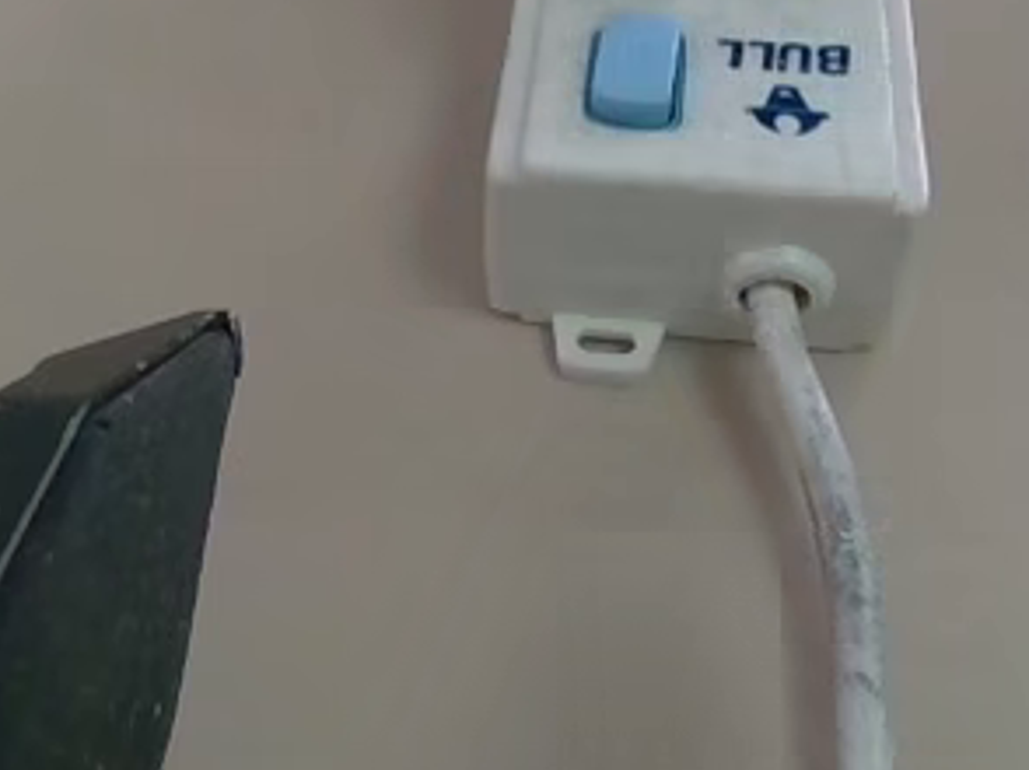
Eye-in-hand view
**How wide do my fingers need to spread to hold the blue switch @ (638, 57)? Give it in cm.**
1.3

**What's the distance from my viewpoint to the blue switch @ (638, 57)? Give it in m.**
0.185

